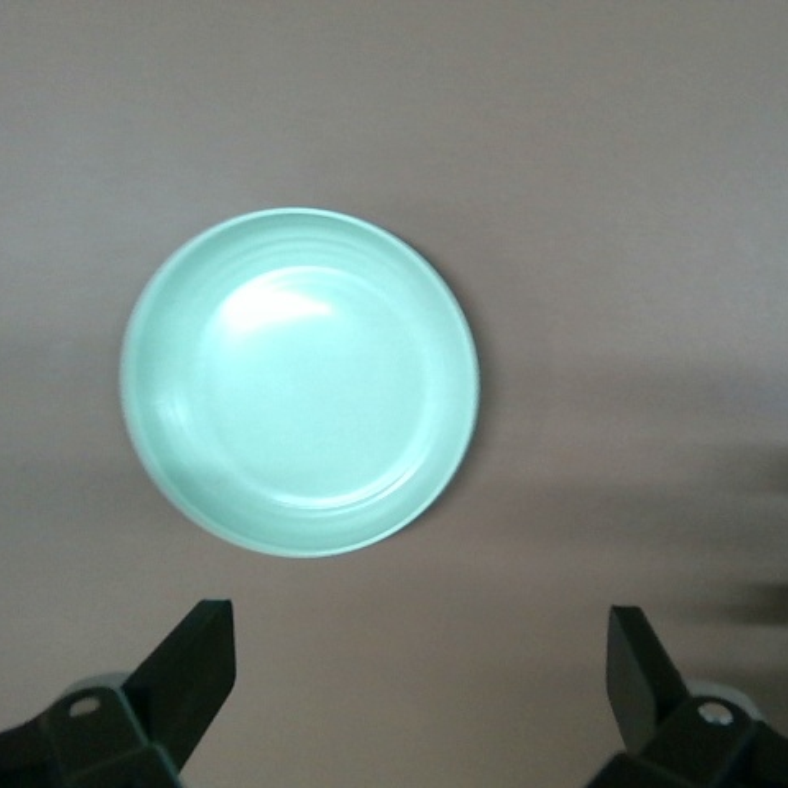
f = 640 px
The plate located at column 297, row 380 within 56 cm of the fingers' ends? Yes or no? yes
